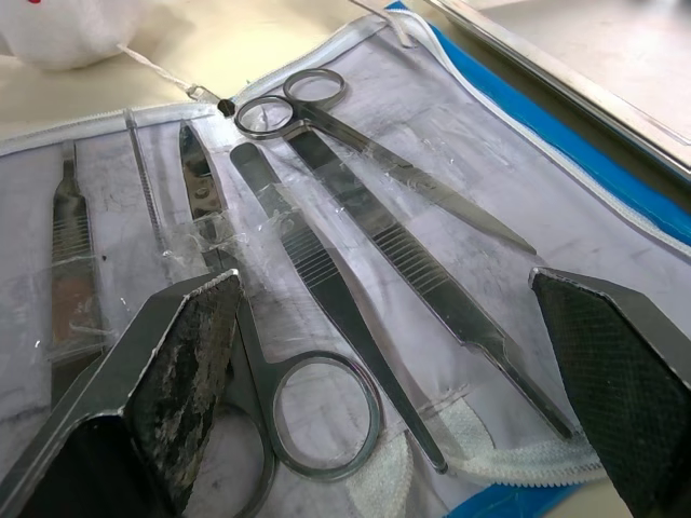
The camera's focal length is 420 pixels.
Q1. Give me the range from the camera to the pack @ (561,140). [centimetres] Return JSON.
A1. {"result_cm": 13}

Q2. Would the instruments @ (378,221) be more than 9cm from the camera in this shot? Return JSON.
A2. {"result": true}

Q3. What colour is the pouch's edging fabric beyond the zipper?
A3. The edging fabric is bright blue.

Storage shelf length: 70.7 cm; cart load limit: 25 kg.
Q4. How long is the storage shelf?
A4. The storage shelf is 70.7 cm long.

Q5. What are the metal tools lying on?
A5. A zippered plastic pouch

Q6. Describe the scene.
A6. Several metal tools, including scissors and slim ridged-handled instruments, lie on a clear plastic pouch with a zipper and blue trim. Two dark gripper jaws reach in from the lower corners. The pouch rests on a pale surface, with part of a metal-edged object at the upper right.

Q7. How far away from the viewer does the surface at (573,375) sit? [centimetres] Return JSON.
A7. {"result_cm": 8}

